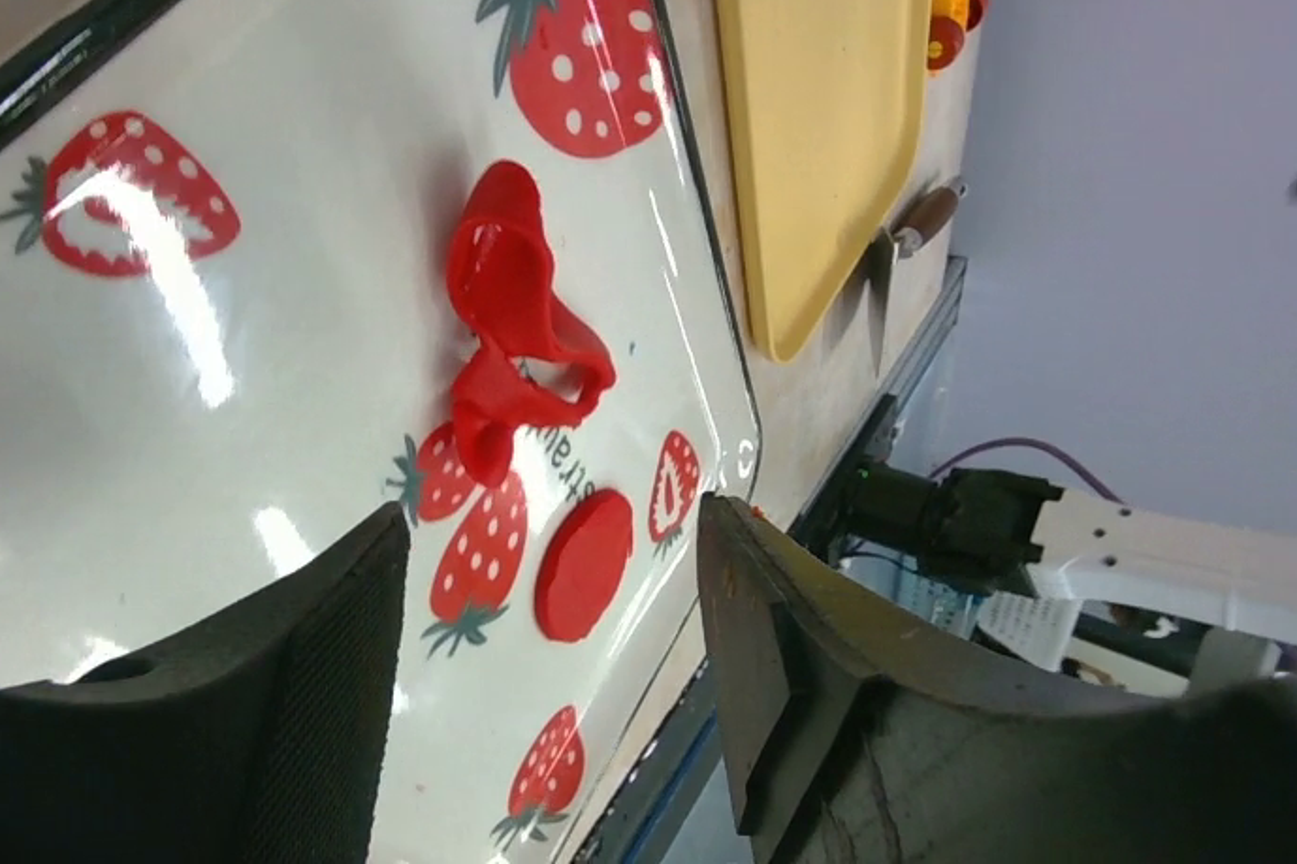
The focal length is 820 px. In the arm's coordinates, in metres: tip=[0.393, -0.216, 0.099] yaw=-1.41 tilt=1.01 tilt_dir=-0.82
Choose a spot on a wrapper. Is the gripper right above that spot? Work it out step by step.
Wrapper: at (582, 563)
Where the gripper would land: (294, 415)
Gap right in the picture: about 0.120 m
Gap up in the picture: about -0.102 m
Picture right, in the arm's axes = (cos(yaw), sin(yaw)) = (cos(-1.41), sin(-1.41)) = (0.160, -0.987)
Picture up, in the arm's axes = (-sin(yaw), cos(yaw)) = (0.987, 0.160)
Move = gap right * picture right + gap up * picture up = 0.120 * (0.160, -0.987) + (-0.102) * (0.987, 0.160) = (-0.081, -0.135) m
Target = tip + move = (0.393, -0.216) + (-0.081, -0.135) = (0.312, -0.351) m
Length of the move = sqrt((-0.081)^2 + (-0.135)^2) = 0.157 m
Lined up (within 0.02 m)? 0.157 >= 0.02, so no
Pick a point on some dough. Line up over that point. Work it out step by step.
Dough: at (516, 328)
Where the gripper would land: (294, 415)
Gap right in the picture: about 0.059 m
Gap up in the picture: about 0.013 m
Picture right, in the arm's axes = (cos(yaw), sin(yaw)) = (cos(-1.41), sin(-1.41)) = (0.160, -0.987)
Picture up, in the arm's axes = (-sin(yaw), cos(yaw)) = (0.987, 0.160)
Move = gap right * picture right + gap up * picture up = 0.059 * (0.160, -0.987) + 0.013 * (0.987, 0.160) = (0.022, -0.056) m
Target = tip + move = (0.393, -0.216) + (0.022, -0.056) = (0.415, -0.272) m
Length of the move = sqrt(0.022^2 + (-0.056)^2) = 0.060 m
Lined up to begin with (within 0.02 m)? 0.060 >= 0.02, so no
